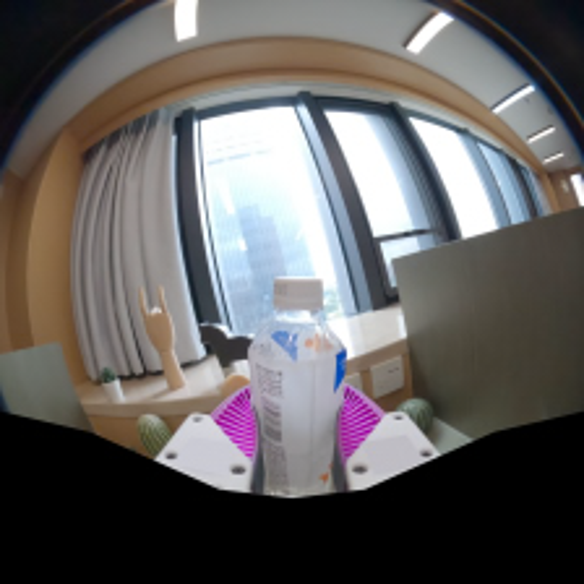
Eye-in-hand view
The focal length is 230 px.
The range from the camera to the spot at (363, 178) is 1.15 metres.
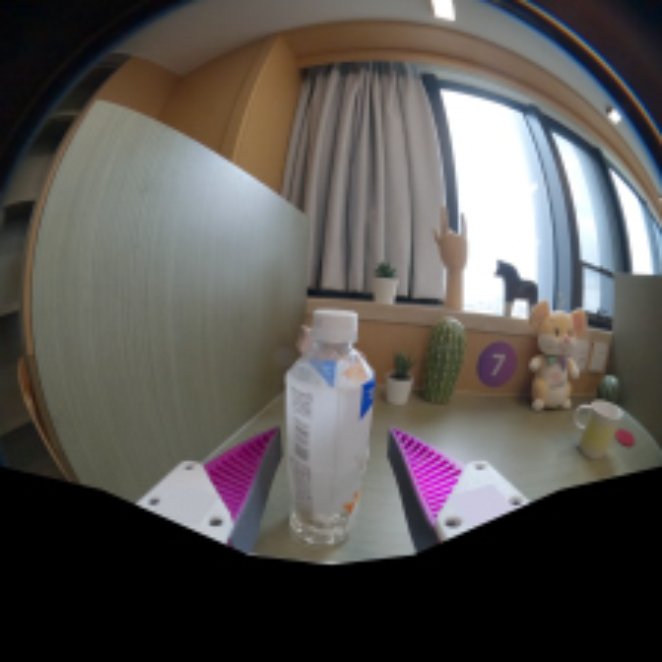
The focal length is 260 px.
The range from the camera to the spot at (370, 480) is 0.29 metres.
